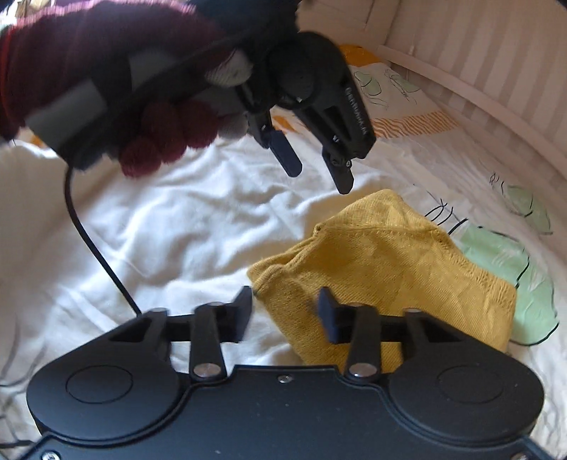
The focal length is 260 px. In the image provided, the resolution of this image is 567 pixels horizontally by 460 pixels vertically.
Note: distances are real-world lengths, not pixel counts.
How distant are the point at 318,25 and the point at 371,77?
1.042 ft

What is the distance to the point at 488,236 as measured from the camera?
327 millimetres

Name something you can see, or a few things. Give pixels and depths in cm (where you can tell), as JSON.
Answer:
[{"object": "sheet", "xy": [177, 230], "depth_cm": 19.3}, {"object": "black cable", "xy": [93, 245]}, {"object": "dark red knitted glove", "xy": [88, 44]}]

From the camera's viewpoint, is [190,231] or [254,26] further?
[190,231]

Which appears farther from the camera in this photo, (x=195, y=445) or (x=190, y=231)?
(x=190, y=231)

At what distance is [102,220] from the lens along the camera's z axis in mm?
168

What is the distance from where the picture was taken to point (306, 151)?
35.2cm

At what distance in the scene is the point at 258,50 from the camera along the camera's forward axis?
0.10 m

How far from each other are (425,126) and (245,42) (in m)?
0.79

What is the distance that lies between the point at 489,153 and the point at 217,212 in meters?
1.06

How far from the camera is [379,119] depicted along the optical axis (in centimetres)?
62.5

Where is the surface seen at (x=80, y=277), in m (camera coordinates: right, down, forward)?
(-0.138, 0.030, 0.135)

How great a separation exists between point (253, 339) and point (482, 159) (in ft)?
2.96

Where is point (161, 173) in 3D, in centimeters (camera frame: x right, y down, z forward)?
(-12.6, -5.9, 24.1)

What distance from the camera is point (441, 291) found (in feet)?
0.61

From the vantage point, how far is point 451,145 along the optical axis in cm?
65.4

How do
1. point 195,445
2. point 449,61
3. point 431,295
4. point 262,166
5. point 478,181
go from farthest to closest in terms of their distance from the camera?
point 449,61 > point 478,181 > point 262,166 > point 431,295 > point 195,445

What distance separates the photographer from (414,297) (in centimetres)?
18.3
